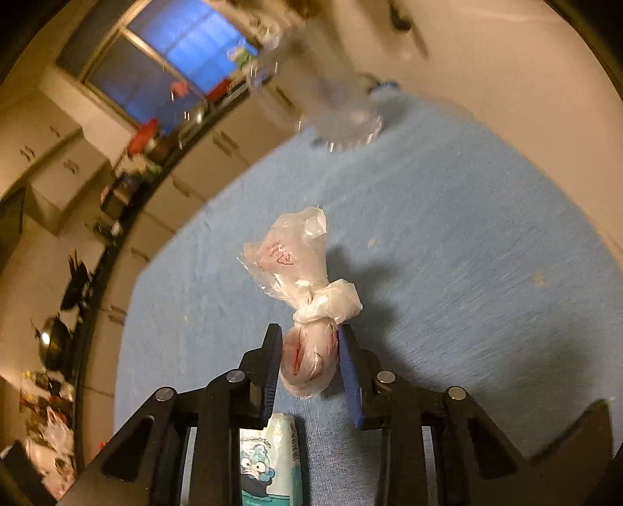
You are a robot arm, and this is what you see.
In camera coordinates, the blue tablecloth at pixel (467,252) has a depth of 5.0 inches.
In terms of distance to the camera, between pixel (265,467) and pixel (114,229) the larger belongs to pixel (114,229).
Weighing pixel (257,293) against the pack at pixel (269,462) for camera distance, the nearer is the pack at pixel (269,462).
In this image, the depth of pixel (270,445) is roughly 4.6 inches.
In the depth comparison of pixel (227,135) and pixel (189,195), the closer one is pixel (227,135).
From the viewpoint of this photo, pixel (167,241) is 54.7 inches away.
